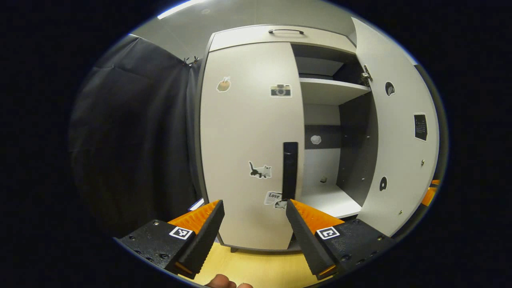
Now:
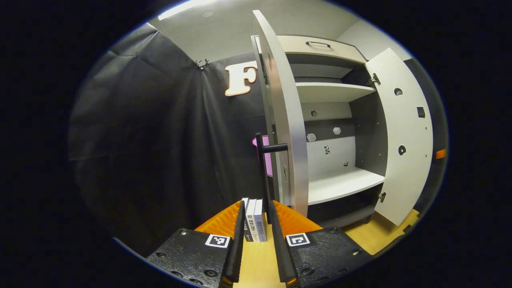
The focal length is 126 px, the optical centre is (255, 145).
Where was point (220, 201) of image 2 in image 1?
[192, 196]
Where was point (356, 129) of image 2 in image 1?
[343, 140]
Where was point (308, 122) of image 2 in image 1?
hidden
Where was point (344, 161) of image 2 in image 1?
[322, 177]
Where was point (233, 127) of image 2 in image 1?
hidden
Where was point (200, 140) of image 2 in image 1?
[176, 137]
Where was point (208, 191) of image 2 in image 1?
[180, 186]
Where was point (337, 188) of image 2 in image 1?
hidden
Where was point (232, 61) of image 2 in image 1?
hidden
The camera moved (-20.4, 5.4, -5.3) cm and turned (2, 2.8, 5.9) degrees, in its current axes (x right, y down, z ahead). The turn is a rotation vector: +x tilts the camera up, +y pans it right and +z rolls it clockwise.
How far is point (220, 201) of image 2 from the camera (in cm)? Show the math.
Match in image 1: (192, 196)
Lens distortion: too large to triangulate
Depth by eye ≈ 80.5 cm
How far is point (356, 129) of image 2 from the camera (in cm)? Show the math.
Match in image 1: (343, 140)
Lens distortion: too large to triangulate
Depth by eye ≈ 55.4 cm
